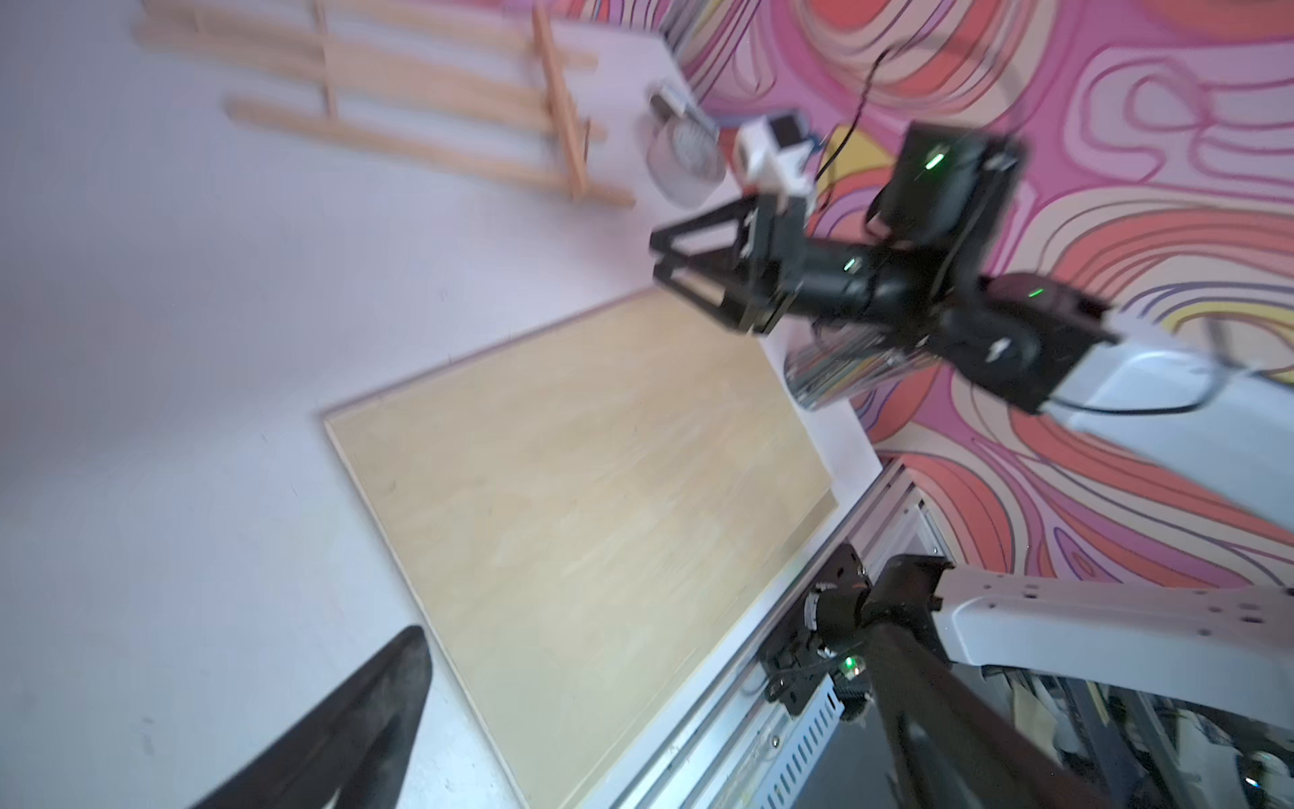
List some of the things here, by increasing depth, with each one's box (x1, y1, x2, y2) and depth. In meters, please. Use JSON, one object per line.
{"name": "wooden rack", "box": [134, 0, 634, 207], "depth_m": 0.360}
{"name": "light wooden board", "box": [328, 291, 834, 809], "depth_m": 0.393}
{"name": "clear glass cup", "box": [784, 324, 938, 411], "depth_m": 0.539}

